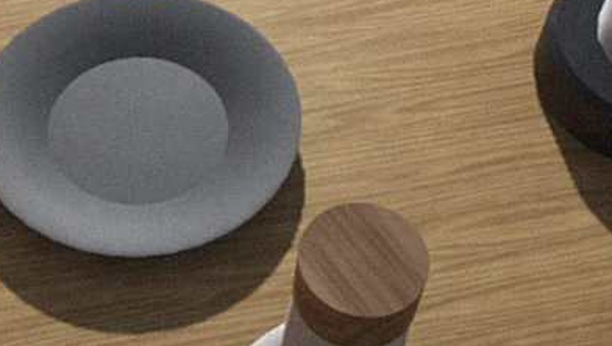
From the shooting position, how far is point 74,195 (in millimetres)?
536

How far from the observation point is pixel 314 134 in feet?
1.89

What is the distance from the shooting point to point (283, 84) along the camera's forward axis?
0.57 meters

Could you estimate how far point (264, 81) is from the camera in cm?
57.4

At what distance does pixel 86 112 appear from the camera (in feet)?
1.86

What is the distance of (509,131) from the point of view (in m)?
0.59

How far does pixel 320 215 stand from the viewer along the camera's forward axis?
27.8cm

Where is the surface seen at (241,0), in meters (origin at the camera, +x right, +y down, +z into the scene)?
(-0.034, -0.092, 0.620)

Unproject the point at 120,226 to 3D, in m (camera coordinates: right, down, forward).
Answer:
(-0.083, 0.024, 0.524)

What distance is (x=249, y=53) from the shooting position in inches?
22.92

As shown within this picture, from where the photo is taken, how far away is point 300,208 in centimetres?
55.1
